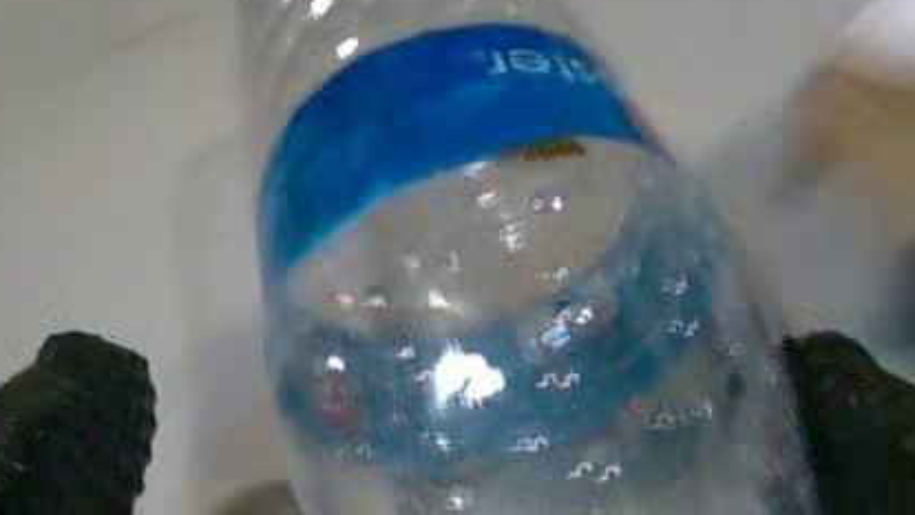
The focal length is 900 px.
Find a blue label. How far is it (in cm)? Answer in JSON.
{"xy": [434, 102], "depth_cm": 9.3}
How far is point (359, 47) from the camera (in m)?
0.11
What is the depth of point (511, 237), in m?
0.09
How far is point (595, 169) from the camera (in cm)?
9.1
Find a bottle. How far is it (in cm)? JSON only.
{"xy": [553, 478], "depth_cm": 7.7}
